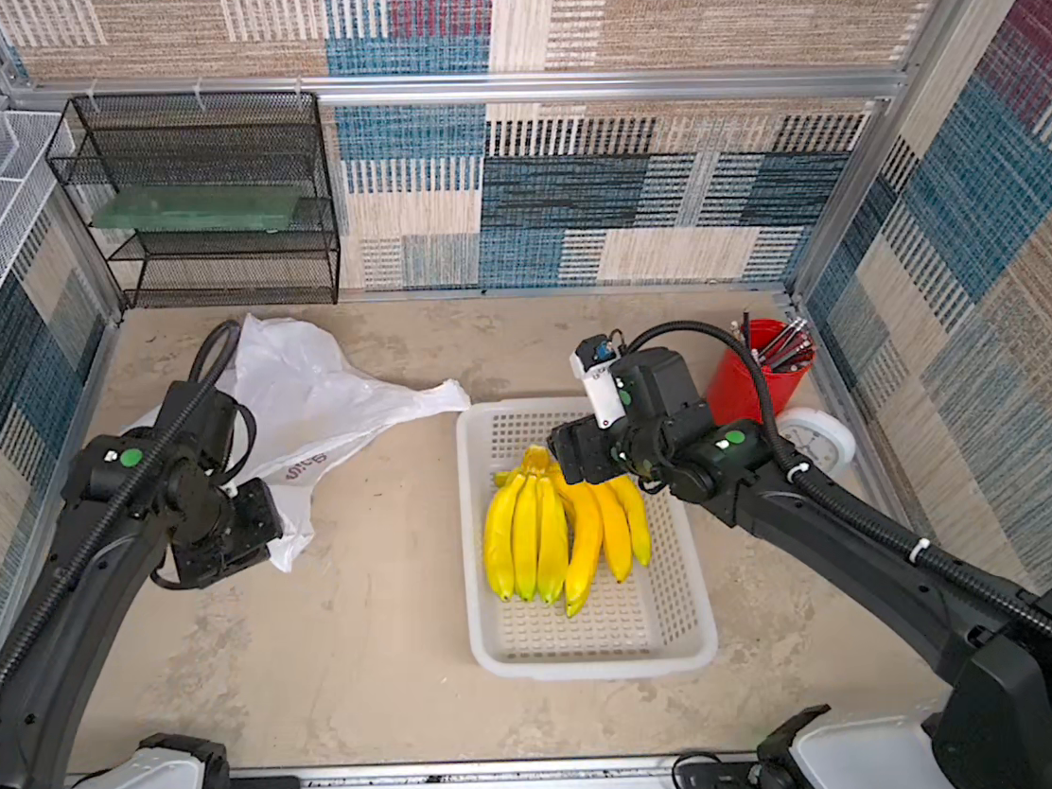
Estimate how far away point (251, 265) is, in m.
1.22
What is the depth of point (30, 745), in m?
0.40
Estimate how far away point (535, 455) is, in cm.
87.9
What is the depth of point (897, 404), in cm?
103.4
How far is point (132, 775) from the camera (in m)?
0.58
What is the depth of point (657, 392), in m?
0.63
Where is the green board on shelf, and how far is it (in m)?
(132, 209), 1.006 m
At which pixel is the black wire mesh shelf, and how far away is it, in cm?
(223, 198), 106.0 cm
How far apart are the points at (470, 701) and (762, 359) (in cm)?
60.8
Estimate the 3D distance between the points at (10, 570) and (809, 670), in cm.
102.2
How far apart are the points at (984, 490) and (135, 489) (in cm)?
96.1
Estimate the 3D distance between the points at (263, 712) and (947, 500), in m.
0.90
